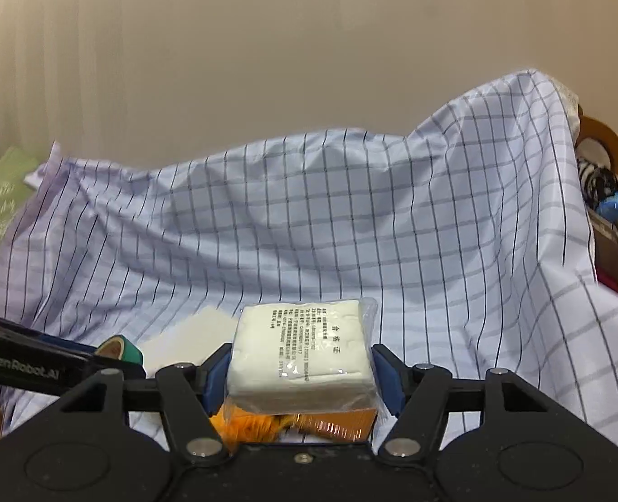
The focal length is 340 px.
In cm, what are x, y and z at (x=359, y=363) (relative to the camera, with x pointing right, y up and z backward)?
(1.7, -3.8, -11.0)

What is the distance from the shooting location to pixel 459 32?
456 mm

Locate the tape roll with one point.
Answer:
[120,349]

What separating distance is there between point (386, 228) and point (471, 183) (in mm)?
160

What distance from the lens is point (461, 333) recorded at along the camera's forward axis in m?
0.448

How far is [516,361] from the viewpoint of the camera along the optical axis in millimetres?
304

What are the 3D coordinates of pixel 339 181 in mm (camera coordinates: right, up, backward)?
(49, 113, -538)

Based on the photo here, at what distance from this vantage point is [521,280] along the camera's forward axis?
0.308 m

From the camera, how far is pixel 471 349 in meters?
0.407

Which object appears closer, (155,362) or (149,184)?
(155,362)

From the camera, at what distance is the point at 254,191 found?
0.565 meters

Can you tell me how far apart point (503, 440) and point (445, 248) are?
1.587ft

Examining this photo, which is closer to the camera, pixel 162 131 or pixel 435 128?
pixel 435 128

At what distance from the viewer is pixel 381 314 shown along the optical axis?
20.68 inches

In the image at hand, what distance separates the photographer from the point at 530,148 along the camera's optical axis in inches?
16.63

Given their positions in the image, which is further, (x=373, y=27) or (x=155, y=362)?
(x=373, y=27)

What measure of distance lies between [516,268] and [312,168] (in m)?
0.347

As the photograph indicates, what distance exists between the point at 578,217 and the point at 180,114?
65.7 cm
